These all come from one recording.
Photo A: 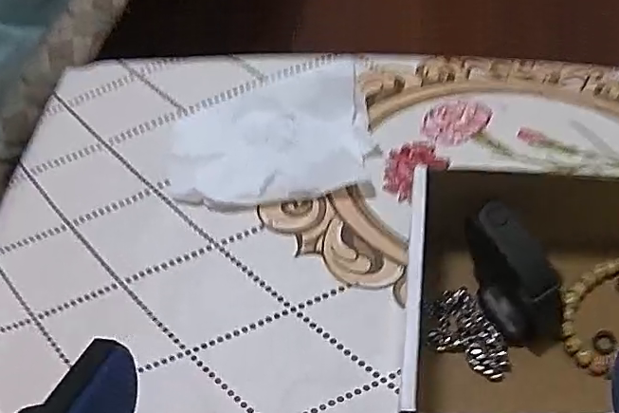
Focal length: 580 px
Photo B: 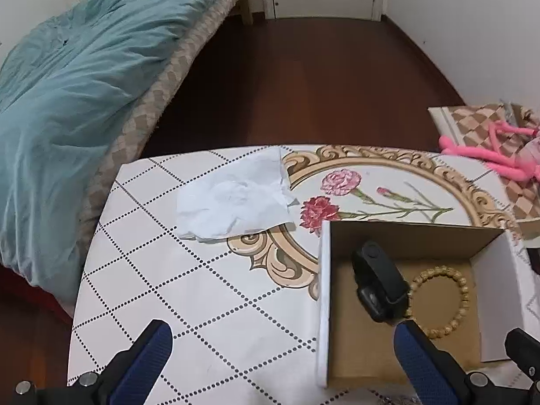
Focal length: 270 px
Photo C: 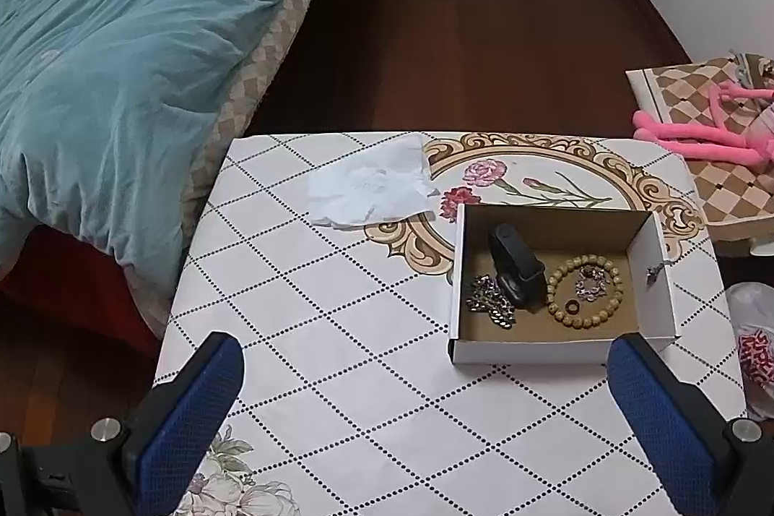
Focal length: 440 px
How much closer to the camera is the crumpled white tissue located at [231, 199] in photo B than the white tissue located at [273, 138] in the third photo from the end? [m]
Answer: 0.082 m.
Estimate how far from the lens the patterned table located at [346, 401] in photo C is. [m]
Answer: Roughly 0.342 m.
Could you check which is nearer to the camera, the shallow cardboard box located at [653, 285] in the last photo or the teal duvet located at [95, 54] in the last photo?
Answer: The shallow cardboard box.
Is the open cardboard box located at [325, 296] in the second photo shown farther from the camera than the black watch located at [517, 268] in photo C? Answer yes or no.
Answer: No.
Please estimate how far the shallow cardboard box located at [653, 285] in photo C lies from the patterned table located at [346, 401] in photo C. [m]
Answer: Roughly 0.278 m.
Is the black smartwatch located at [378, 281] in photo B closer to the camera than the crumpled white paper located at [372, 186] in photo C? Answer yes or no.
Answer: Yes.
